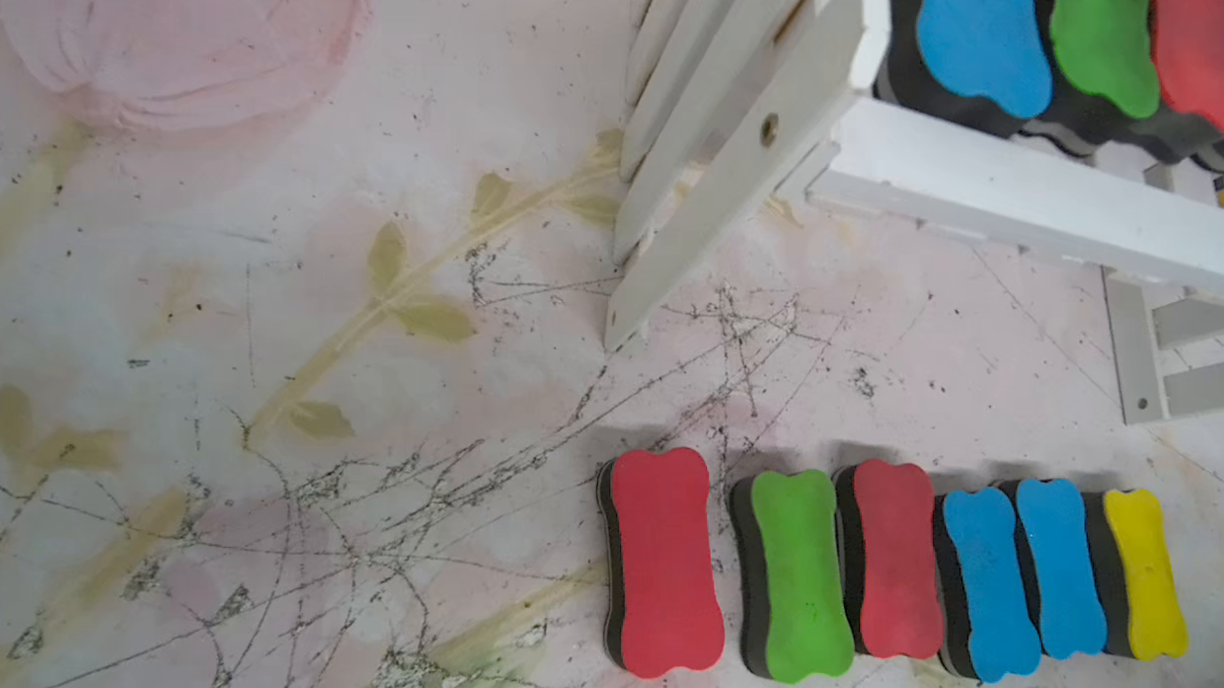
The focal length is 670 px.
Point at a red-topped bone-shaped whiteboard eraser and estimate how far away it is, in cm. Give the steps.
Location: (654, 490)
Edges: (610, 566), (710, 560)
Span in the image = √((710 - 610)² + (566 - 560)²) = 100 px
Real span ≈ 3.5 cm
Distance from the camera = focal length × real span / span in the image = 670 × 3.5 / 100 = 23.4 cm
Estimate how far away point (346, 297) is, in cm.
23.6
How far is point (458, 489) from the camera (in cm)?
23.3
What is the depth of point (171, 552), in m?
0.200
